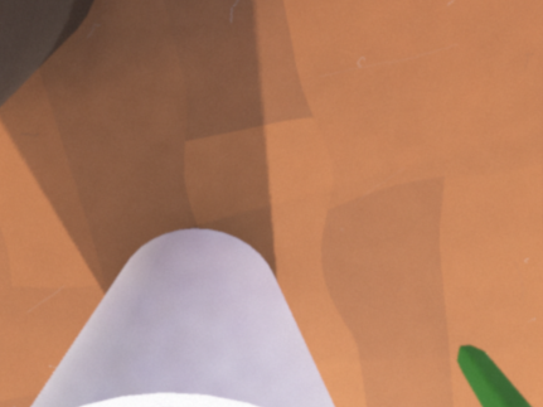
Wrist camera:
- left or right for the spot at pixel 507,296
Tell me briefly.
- Easy: right.
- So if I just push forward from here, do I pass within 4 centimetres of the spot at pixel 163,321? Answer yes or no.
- yes
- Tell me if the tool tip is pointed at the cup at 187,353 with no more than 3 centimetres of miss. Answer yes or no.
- yes
